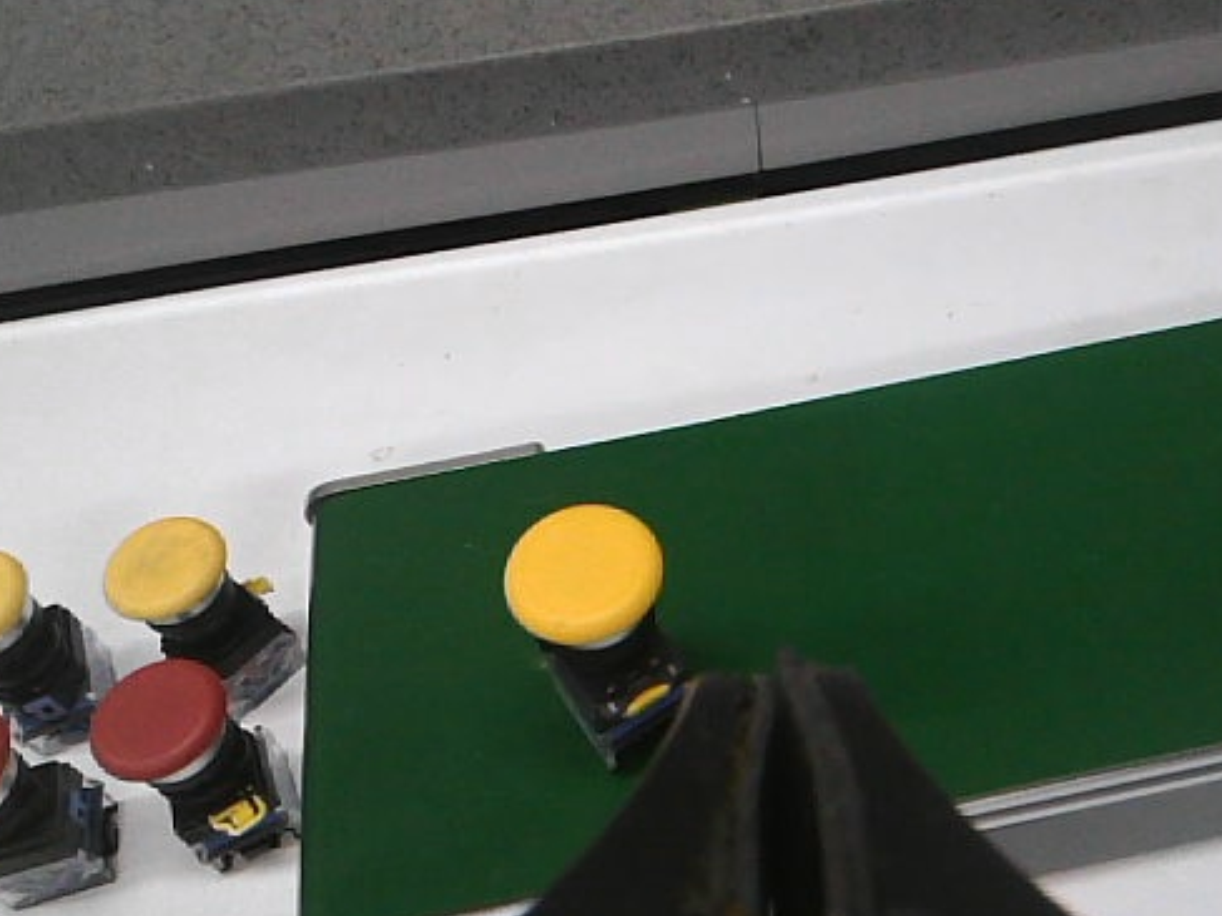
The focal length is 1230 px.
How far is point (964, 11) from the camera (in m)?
0.51
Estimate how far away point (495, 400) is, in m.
0.51
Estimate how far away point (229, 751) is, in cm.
36.9
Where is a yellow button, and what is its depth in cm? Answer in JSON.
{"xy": [583, 575], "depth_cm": 29.7}
